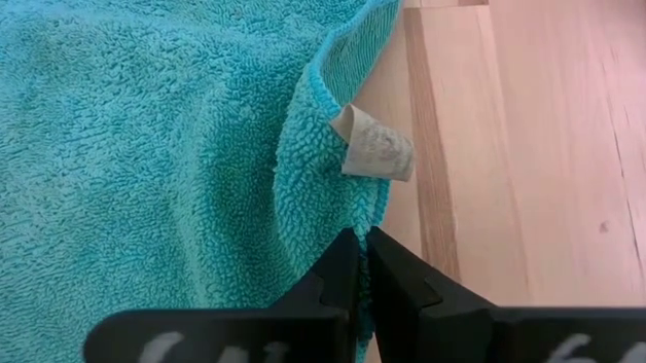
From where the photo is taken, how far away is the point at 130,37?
0.151 meters

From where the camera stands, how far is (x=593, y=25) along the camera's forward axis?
0.167 metres

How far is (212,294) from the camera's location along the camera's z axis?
13.1cm

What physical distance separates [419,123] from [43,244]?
176 mm

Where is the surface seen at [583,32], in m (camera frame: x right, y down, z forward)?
(0.134, -0.076, 0.167)

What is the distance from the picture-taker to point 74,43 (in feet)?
0.502

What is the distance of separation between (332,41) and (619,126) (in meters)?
0.146

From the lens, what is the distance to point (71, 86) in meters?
0.153

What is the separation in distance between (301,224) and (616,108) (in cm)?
16.5

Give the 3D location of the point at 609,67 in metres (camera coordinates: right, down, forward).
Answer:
(0.144, -0.057, 0.163)

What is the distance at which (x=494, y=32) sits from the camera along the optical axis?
0.169 m

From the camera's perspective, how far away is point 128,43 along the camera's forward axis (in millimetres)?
151

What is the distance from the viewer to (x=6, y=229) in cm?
14.3

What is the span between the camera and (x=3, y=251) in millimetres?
142

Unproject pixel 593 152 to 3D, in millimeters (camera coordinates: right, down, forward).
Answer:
(131, -14, 158)

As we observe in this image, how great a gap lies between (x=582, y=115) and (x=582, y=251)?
66 millimetres

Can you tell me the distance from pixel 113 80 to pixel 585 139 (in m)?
0.225

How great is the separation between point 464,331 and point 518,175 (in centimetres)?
14.1
